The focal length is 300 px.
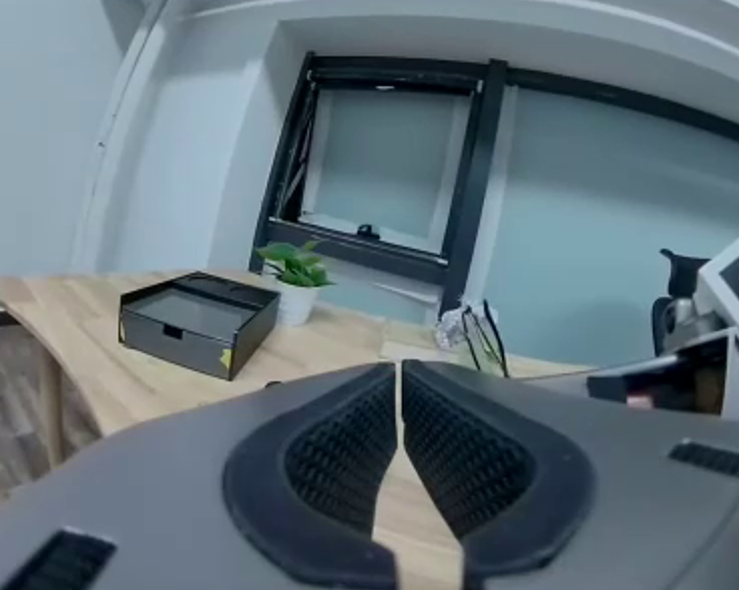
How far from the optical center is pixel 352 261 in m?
1.285

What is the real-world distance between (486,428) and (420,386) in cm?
3.1

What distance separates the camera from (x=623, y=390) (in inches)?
4.51

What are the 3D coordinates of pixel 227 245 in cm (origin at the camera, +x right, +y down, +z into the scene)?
(-61.0, -19.2, 124.1)

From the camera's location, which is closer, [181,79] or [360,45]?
[360,45]

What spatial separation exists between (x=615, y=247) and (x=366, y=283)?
1045mm

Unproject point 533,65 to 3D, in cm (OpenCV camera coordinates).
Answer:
(64.8, -88.5, 86.2)

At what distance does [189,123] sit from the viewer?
3.812 ft

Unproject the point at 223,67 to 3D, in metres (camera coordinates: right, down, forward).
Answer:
(-0.700, -0.994, 1.066)

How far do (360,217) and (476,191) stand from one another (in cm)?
60.4

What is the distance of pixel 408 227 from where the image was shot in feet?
4.494

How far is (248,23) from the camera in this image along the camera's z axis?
39.29 inches

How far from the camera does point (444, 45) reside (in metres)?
0.898

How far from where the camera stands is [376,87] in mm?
1134

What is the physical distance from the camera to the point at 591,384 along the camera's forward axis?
0.127 m

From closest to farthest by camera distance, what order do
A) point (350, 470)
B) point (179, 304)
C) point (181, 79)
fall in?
point (350, 470), point (179, 304), point (181, 79)

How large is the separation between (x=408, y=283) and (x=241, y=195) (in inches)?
31.59

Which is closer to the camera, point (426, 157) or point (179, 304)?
point (179, 304)

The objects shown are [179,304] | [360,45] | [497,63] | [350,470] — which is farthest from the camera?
[360,45]

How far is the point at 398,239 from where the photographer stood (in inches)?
54.56

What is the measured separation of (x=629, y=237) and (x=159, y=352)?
4.825 feet

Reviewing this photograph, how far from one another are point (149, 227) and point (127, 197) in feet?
0.884
